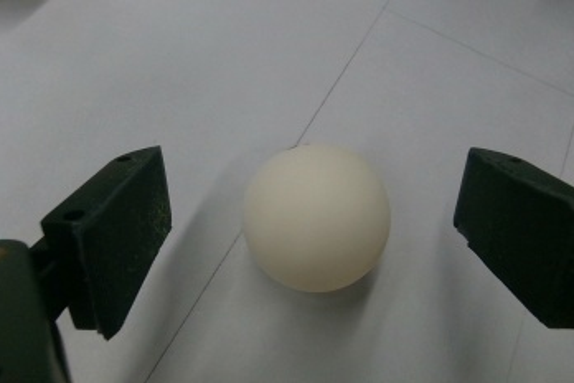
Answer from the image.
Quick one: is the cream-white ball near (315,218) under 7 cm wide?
Yes

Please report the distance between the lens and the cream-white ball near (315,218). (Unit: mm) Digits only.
83

